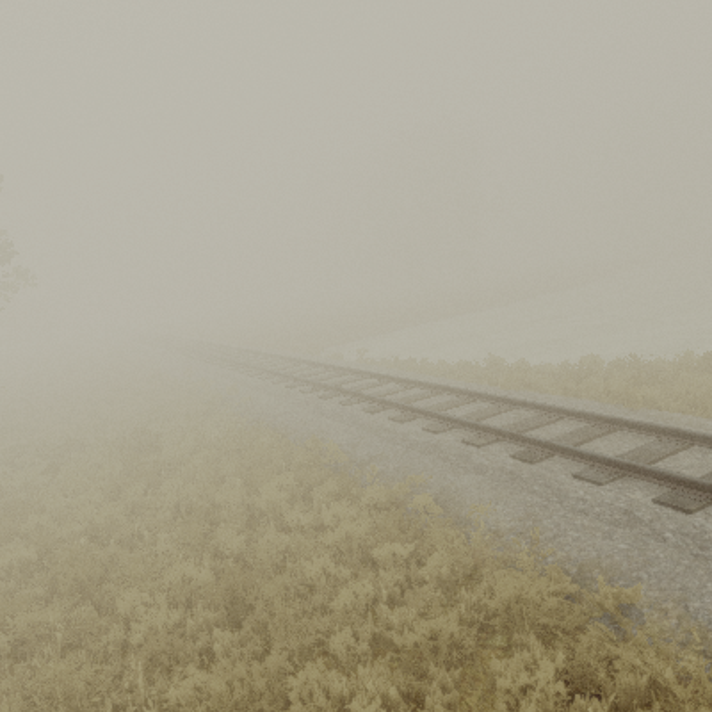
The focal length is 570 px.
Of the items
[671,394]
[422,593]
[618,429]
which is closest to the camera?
[422,593]

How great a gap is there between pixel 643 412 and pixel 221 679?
9280mm

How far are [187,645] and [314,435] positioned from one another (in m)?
6.16

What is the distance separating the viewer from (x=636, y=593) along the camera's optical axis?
5.45 m

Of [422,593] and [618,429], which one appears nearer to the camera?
[422,593]

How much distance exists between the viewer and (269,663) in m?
5.20

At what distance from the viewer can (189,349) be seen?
1206 inches

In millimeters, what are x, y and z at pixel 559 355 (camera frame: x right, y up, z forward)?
(7572, -30, 21306)

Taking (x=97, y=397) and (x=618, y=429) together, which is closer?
(x=618, y=429)

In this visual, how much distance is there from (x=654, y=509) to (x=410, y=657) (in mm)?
3513

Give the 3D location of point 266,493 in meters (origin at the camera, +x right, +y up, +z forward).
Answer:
(-1.45, -2.25, 9.05)

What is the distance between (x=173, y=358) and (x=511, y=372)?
21048mm

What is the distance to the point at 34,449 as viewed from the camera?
15.7 metres

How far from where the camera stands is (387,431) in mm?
11647

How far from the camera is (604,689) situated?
184 inches

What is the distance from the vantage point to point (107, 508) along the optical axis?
9558mm

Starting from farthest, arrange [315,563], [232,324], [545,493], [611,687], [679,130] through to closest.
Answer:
1. [679,130]
2. [232,324]
3. [545,493]
4. [315,563]
5. [611,687]

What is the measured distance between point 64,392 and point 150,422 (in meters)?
11.4

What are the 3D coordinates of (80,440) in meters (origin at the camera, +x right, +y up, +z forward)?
(-7.47, -2.33, 15.28)

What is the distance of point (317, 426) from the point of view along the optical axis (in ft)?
43.4

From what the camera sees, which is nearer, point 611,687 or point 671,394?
point 611,687
